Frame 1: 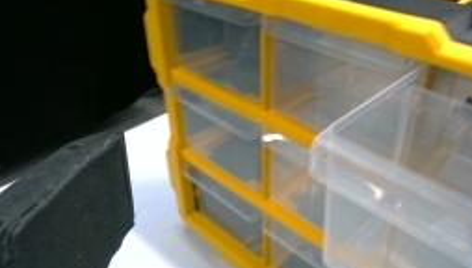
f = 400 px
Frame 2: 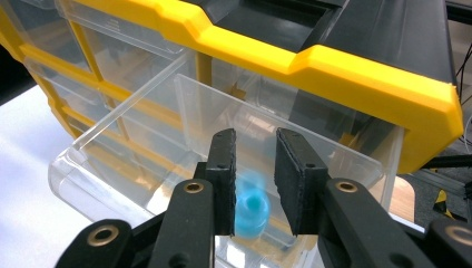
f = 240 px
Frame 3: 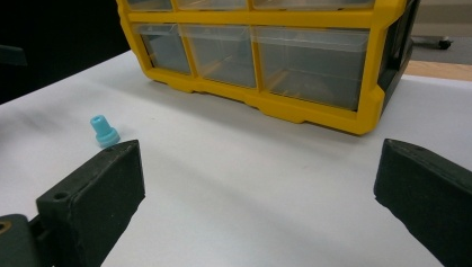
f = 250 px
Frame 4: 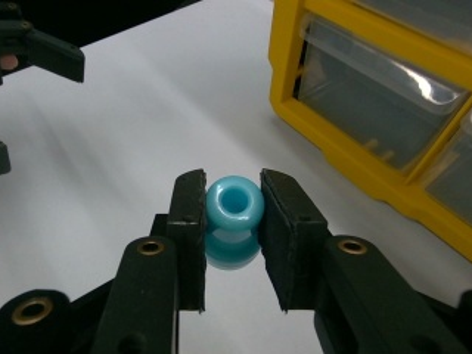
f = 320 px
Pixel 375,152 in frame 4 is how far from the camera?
25.6 cm
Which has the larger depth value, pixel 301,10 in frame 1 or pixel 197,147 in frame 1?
pixel 197,147 in frame 1
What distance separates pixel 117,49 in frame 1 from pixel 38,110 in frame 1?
39.9 cm
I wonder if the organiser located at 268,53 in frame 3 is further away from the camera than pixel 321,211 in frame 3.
yes
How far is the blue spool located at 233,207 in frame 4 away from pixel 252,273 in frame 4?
13.9 cm
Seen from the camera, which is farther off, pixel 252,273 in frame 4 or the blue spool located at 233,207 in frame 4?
pixel 252,273 in frame 4
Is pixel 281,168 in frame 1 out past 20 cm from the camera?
yes
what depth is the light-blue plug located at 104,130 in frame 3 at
30.2 cm
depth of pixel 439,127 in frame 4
20.4 cm
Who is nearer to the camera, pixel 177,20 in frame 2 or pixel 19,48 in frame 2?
pixel 177,20 in frame 2
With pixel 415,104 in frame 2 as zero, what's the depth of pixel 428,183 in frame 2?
105.4 cm
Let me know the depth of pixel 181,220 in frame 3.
20.5 cm
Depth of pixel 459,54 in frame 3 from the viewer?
145.9 cm
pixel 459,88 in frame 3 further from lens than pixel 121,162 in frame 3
yes
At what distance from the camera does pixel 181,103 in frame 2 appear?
15.2 cm
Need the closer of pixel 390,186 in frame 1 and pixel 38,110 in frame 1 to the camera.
pixel 390,186 in frame 1
